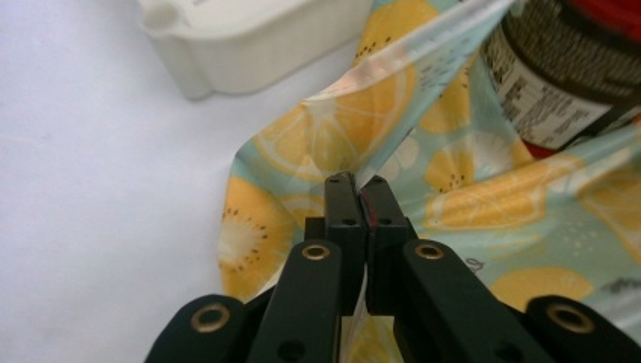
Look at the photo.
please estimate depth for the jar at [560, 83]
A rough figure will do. Around 10 centimetres
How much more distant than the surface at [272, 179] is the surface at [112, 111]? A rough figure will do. Around 5 centimetres
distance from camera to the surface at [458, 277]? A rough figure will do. Around 6 centimetres
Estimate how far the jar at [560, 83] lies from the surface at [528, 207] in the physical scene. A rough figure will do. Around 4 centimetres
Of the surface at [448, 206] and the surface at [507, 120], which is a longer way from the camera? The surface at [507, 120]
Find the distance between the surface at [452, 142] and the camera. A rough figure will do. Around 13 centimetres
